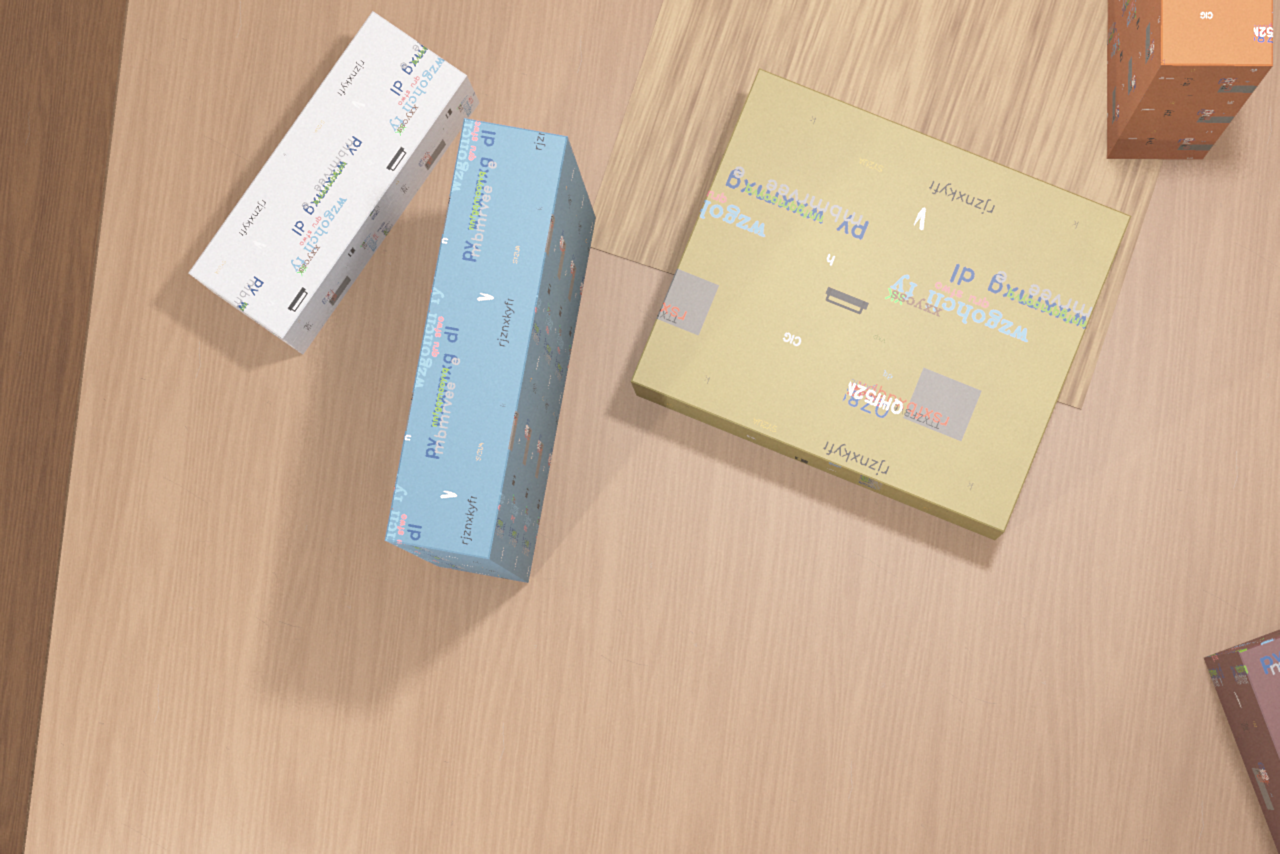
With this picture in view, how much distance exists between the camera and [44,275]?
2949mm

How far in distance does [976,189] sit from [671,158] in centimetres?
19.0

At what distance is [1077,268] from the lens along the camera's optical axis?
1.98 m

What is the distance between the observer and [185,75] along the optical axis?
6.890 ft

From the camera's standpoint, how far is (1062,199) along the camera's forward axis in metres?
1.99

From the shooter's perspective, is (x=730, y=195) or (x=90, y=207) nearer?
(x=730, y=195)

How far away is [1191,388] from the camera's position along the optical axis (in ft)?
6.77

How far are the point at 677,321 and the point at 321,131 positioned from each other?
0.22m

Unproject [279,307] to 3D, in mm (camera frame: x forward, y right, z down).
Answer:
(1997, -195, -65)

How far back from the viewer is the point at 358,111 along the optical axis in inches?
78.91

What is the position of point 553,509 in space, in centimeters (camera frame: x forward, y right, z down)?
(207.2, -4.9, 4.6)

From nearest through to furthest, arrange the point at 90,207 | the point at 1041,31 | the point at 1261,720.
the point at 1261,720
the point at 1041,31
the point at 90,207

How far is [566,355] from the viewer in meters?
2.04

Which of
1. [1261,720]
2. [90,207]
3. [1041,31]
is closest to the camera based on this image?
[1261,720]

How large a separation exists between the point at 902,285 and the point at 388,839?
42.2 cm

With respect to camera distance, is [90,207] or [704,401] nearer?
[704,401]

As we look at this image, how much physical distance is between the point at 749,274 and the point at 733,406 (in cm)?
7.2

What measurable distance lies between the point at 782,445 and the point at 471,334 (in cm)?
27.0

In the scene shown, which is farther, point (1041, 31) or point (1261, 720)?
point (1041, 31)

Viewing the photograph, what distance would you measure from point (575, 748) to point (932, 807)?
201 millimetres

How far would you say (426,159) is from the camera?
205.2 cm

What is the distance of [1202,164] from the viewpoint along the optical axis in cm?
207.5

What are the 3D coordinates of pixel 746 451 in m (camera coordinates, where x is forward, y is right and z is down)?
(2.071, 0.060, 0.014)
